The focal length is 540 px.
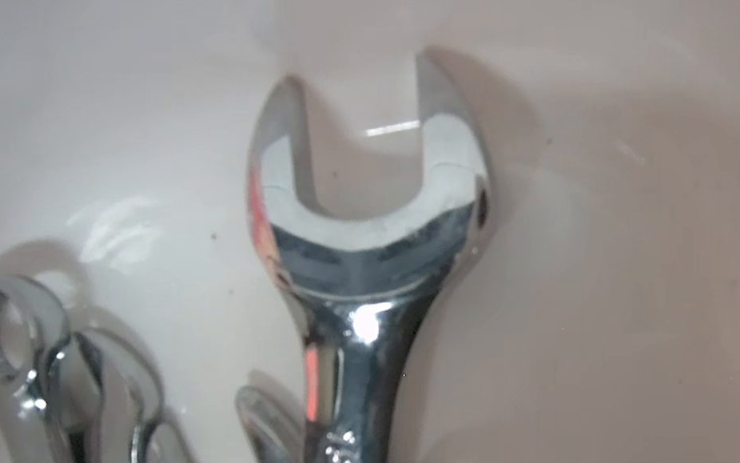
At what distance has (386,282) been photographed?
8.2 centimetres

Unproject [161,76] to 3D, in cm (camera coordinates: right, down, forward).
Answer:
(-3.2, -2.2, 9.7)

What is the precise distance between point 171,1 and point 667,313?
89 millimetres

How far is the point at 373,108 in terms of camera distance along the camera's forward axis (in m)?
0.087

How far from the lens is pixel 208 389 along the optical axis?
0.104 metres

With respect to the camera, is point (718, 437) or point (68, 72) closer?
point (718, 437)

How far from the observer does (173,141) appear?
9.8cm

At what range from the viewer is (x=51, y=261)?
0.108m

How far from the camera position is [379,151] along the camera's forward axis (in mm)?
87

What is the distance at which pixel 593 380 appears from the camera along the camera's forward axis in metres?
0.081

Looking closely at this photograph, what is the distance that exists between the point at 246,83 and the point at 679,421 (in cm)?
8.5

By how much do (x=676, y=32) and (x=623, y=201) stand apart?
0.022 m

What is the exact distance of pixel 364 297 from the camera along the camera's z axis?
82 millimetres

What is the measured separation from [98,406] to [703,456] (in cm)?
10.9

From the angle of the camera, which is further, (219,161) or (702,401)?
(219,161)

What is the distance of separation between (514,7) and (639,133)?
0.96 inches

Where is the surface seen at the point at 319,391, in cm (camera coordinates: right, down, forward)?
(-0.8, 2.5, 8.7)

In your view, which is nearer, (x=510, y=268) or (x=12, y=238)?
(x=510, y=268)

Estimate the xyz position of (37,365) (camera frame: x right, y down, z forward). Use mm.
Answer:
(-60, 24, 108)

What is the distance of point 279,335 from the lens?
9.7cm
